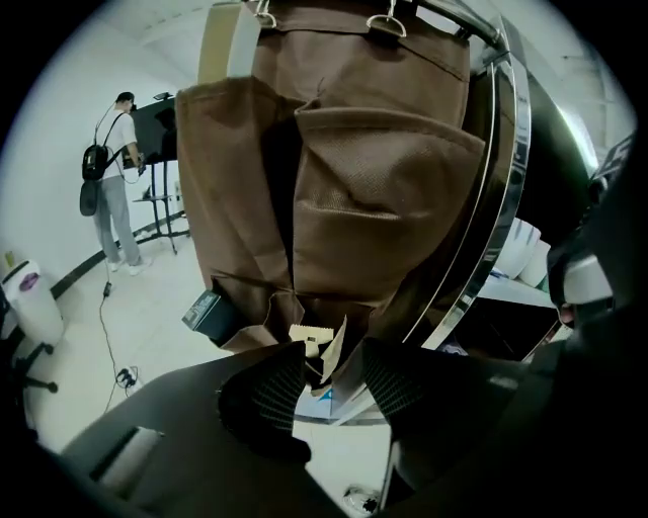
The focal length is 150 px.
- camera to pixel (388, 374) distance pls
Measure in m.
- 0.063 m
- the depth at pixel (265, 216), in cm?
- 8.6 cm
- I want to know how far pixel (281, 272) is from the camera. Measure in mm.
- 133 mm
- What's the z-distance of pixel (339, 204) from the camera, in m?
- 0.071 m
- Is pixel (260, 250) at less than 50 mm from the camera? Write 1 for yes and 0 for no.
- 0
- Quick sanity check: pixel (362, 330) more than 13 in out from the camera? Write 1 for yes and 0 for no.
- 0
